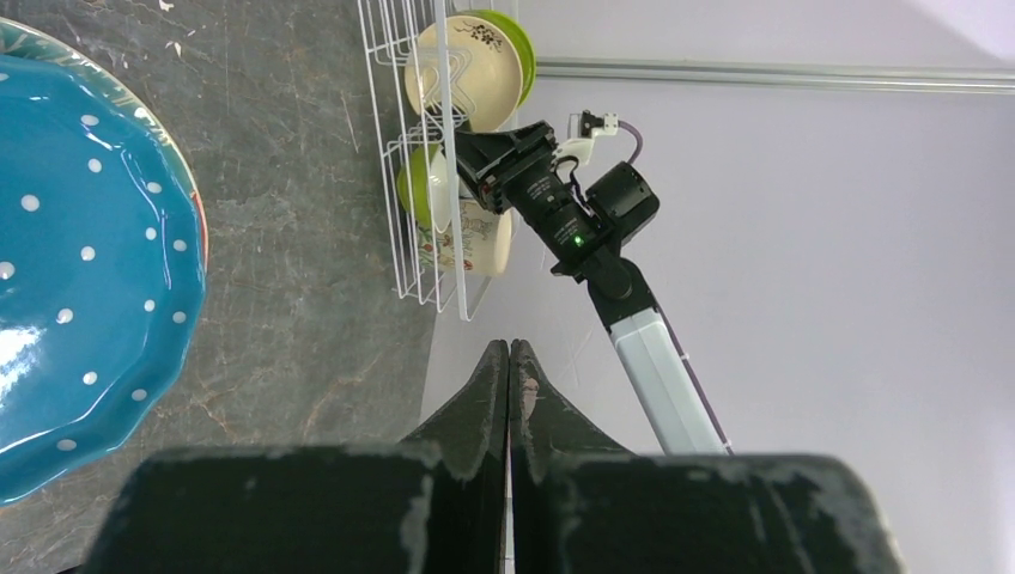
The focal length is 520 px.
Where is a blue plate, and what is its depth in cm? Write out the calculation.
Location: (99, 224)
Edges: (102, 97), (102, 455)
Apparent size = 455 - 97 = 358 px
Physical size ~ 18.6 cm
Depth = focal length * physical size / apparent size = 520 * 18.6 / 358 = 27.0 cm
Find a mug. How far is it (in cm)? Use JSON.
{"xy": [484, 226], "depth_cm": 66.3}
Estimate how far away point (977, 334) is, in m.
0.772
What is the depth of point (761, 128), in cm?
88.8
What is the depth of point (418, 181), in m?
0.614
